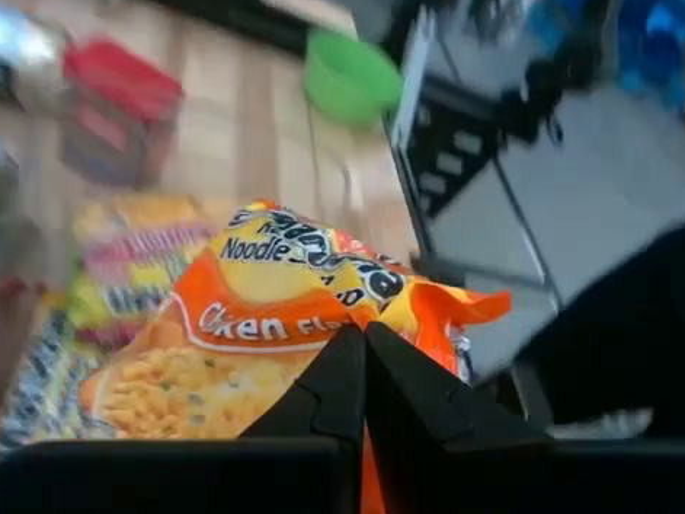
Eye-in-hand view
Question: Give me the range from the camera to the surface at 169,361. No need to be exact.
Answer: 132 millimeters.

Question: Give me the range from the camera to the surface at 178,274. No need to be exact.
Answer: 239 millimeters.

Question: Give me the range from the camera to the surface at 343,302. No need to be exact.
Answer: 118 millimeters.

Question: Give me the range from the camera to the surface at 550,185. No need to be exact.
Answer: 2635 millimeters.

